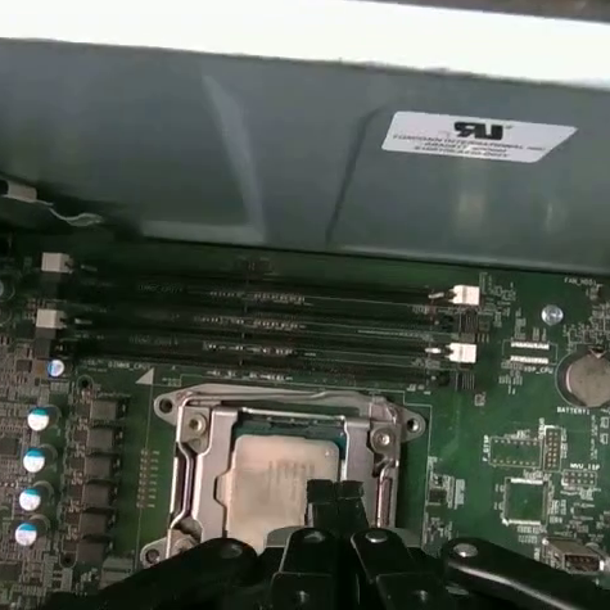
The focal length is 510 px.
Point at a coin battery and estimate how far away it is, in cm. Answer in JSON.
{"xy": [587, 374], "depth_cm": 19.1}
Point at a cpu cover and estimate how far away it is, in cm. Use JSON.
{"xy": [186, 429], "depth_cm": 18.6}
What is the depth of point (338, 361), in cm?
19.4
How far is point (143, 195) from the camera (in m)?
0.156
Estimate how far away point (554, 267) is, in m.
0.190
